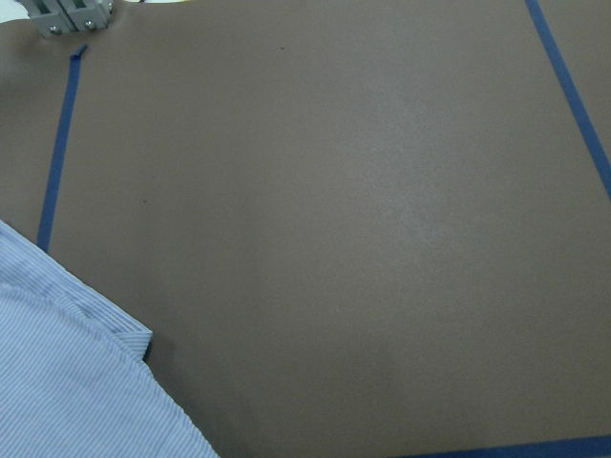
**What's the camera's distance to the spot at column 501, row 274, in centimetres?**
27.8 centimetres or so.

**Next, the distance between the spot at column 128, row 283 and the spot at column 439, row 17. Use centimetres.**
About 32.9 centimetres apart.

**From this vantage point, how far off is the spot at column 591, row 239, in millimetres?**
Roughly 282 millimetres.

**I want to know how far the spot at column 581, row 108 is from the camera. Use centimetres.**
32.5 centimetres from the camera.

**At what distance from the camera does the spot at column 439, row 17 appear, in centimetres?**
About 37.7 centimetres.

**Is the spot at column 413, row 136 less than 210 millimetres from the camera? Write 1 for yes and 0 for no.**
0

